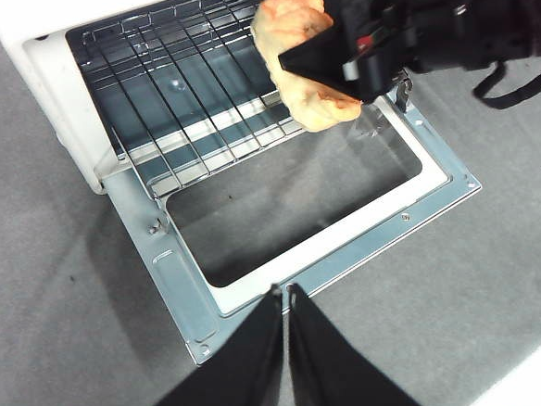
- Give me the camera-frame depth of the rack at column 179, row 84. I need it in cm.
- 40.2 centimeters from the camera.
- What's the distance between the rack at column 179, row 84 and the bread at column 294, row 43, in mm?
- 138 millimeters
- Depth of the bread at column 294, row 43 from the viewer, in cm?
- 31.1 centimeters or so.
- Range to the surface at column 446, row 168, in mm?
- It's 389 millimeters away.
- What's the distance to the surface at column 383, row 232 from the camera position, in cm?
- Estimated at 35.2 centimeters.
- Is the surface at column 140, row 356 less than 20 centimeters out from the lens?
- no
